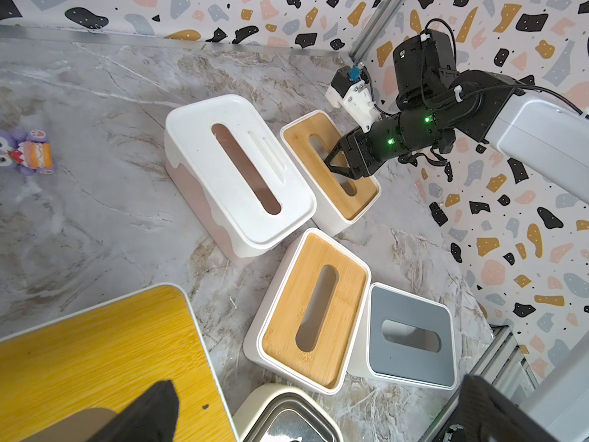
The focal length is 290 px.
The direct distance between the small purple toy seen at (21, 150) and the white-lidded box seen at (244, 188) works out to 23 centimeters.
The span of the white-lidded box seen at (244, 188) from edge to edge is 19 centimeters.
